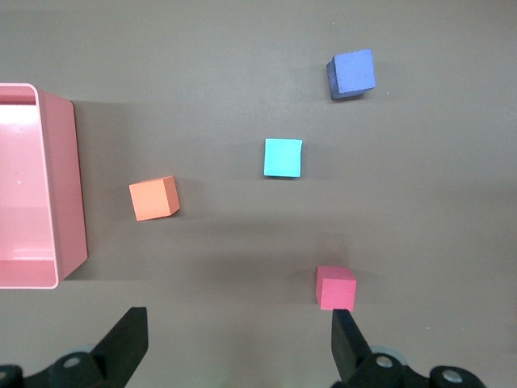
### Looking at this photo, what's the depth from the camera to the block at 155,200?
51.6 cm.

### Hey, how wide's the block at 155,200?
7.7 cm.

